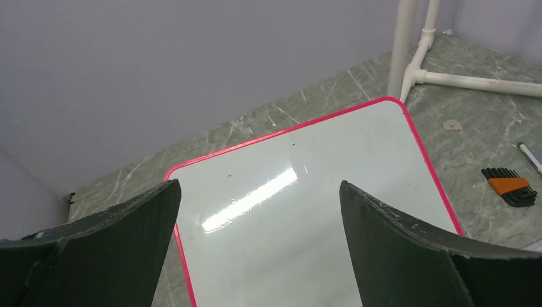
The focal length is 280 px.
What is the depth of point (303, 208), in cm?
36.8
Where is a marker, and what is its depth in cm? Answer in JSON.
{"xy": [522, 146], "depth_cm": 48.6}
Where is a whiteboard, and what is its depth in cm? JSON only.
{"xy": [264, 254], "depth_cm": 33.5}
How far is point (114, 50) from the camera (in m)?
0.528
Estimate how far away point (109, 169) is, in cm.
67.8
